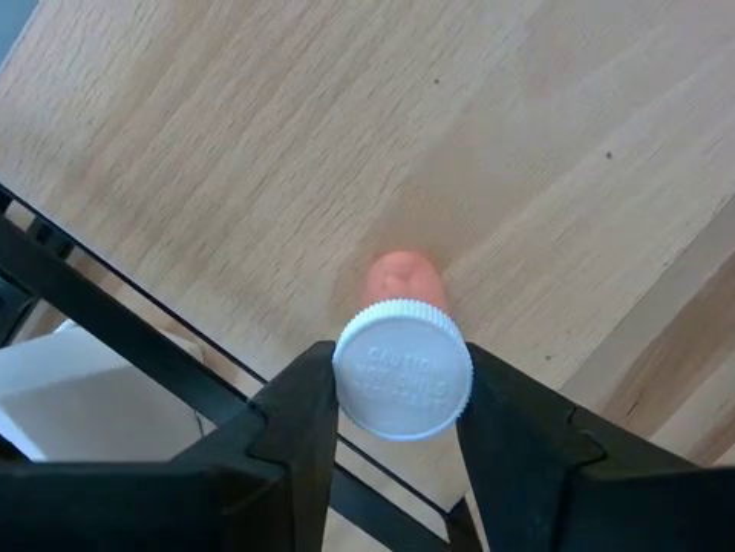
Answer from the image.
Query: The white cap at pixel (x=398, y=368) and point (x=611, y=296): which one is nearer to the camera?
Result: white cap at pixel (x=398, y=368)
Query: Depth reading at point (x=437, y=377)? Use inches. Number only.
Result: 3.7
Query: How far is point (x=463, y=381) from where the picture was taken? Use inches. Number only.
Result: 3.6
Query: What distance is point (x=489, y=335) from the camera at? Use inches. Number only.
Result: 6.2
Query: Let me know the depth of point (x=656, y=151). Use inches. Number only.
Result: 5.8
